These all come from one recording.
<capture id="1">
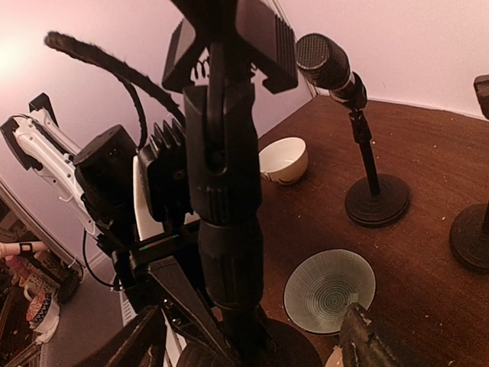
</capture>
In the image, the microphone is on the right.
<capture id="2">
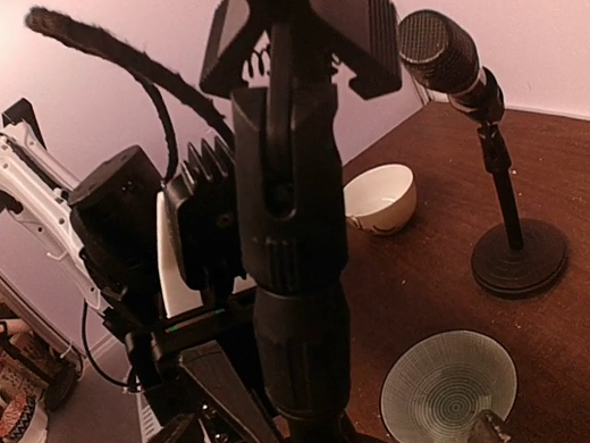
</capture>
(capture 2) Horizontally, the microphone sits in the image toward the right.
